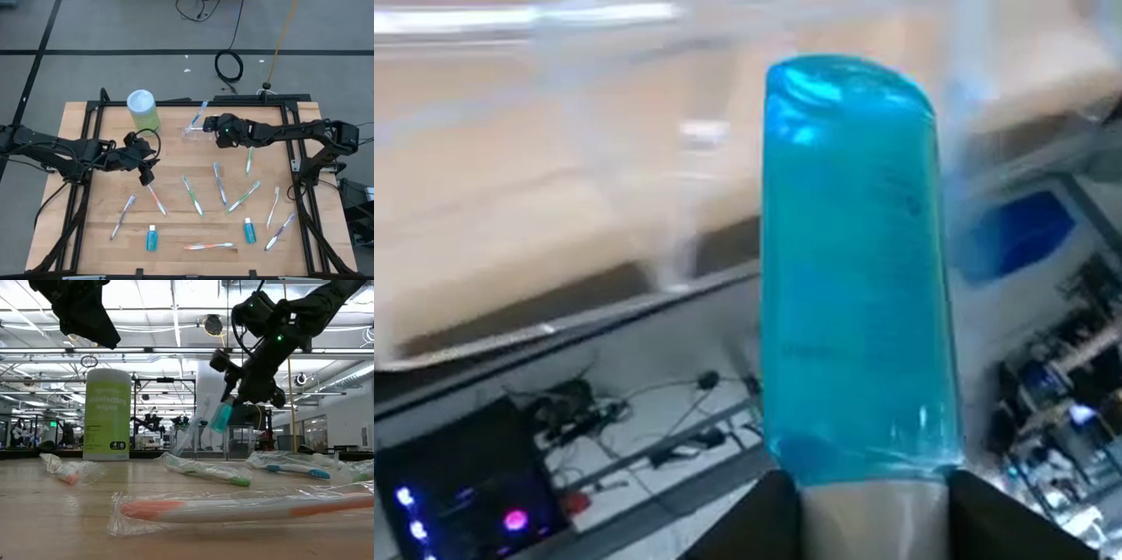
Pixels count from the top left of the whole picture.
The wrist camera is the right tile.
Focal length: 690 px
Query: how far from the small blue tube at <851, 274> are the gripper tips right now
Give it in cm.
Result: 3.6
